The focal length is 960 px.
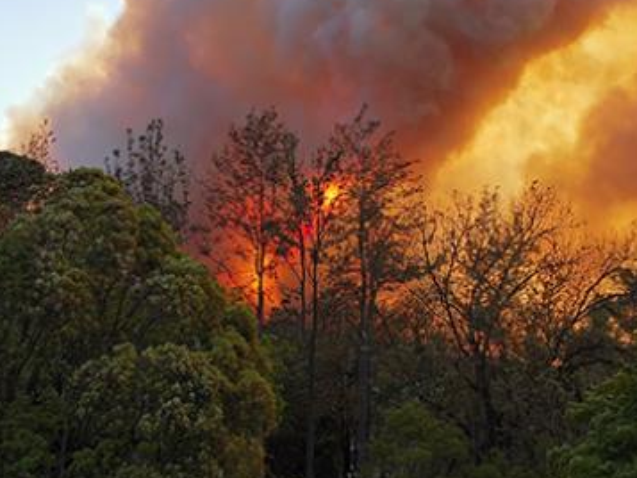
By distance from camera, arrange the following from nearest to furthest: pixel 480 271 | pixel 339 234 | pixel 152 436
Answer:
pixel 152 436 → pixel 480 271 → pixel 339 234

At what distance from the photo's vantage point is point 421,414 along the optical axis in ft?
92.4

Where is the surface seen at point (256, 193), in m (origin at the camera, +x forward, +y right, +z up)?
(41.64, -2.62, 1.94)

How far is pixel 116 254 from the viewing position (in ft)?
74.2

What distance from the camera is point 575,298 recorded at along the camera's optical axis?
33.4 m

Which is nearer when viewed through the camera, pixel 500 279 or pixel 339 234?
pixel 500 279

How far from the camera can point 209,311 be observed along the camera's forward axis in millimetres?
22763

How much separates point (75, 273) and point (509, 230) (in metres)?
16.5

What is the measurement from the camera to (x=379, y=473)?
29.1 m

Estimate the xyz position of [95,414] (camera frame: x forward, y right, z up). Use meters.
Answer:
(21.42, -4.75, -3.78)

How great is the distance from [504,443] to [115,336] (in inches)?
578

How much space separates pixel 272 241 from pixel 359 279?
4035 mm

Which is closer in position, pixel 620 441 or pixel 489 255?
pixel 620 441

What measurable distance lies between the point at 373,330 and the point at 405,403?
522 inches

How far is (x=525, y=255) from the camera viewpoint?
33277 mm

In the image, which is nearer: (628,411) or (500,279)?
(628,411)

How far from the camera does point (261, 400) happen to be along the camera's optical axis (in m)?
21.8

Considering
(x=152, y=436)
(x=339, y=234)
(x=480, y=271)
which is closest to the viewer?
(x=152, y=436)

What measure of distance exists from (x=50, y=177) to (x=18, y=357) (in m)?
14.2

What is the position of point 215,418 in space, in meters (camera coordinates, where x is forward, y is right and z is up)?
(20.25, -2.11, -3.70)

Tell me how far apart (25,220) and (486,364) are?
1629cm

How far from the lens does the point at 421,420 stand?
2793 centimetres

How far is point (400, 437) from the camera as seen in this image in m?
28.5
